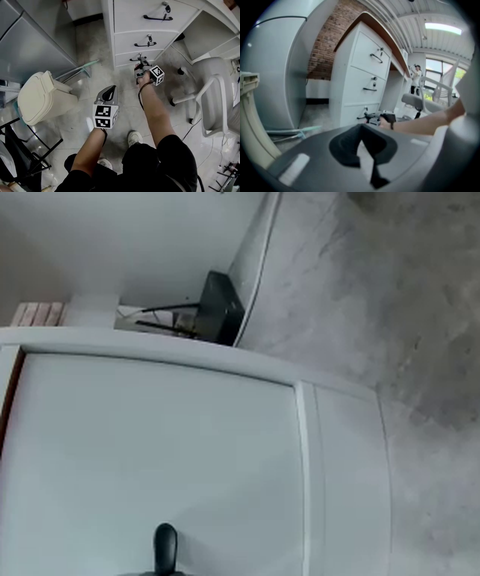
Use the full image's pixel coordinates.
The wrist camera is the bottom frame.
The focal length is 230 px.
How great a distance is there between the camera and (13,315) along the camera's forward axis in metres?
0.50

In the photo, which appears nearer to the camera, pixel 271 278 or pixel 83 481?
pixel 83 481

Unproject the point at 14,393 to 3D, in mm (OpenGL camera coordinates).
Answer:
(-106, 4, -79)

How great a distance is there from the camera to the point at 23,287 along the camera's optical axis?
509mm

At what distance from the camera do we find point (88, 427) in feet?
0.29

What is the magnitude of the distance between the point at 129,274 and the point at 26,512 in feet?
2.25

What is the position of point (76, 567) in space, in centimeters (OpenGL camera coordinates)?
(-6.3, -7.2, -5.6)

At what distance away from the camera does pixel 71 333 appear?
0.329ft

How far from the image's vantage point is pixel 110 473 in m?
0.08

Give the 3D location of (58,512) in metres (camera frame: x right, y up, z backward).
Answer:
(-0.073, -0.049, -0.063)

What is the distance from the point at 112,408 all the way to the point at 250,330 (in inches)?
16.58

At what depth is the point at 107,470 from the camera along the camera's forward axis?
0.08 meters

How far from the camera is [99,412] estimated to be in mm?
93

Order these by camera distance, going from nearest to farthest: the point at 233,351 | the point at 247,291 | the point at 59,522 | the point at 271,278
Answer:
1. the point at 59,522
2. the point at 233,351
3. the point at 271,278
4. the point at 247,291

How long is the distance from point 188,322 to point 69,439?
0.83 m

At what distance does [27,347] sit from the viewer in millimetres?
88

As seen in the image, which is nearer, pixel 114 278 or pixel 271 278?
pixel 271 278

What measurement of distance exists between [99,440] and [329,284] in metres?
0.32

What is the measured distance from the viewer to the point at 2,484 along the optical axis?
5.6 cm

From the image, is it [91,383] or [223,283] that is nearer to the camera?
[91,383]

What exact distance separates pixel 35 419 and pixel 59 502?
0.04 metres

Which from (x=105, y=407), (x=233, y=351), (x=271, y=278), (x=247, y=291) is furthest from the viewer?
(x=247, y=291)

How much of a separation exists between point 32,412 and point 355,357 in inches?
11.06
